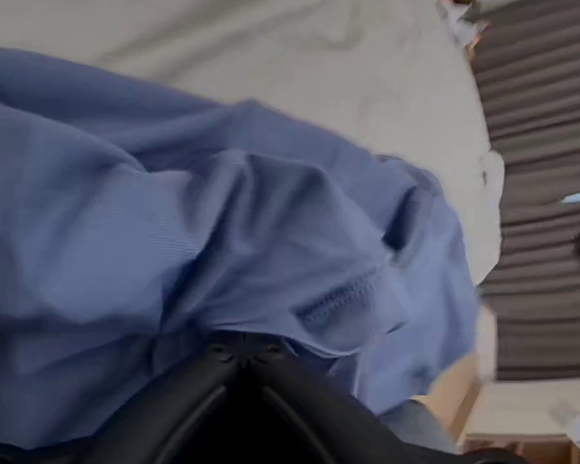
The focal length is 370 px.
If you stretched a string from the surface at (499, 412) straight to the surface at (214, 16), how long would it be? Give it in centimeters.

Approximately 287.6 centimeters

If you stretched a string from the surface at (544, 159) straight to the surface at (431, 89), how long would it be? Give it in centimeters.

Approximately 280.2 centimeters

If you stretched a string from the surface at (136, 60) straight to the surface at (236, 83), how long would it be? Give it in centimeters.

Approximately 5.4 centimeters

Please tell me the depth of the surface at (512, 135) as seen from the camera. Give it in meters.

Approximately 2.647 meters

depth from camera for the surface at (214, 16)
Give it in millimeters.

Approximately 145 millimeters

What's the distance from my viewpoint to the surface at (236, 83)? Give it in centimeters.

Approximately 15.6 centimeters

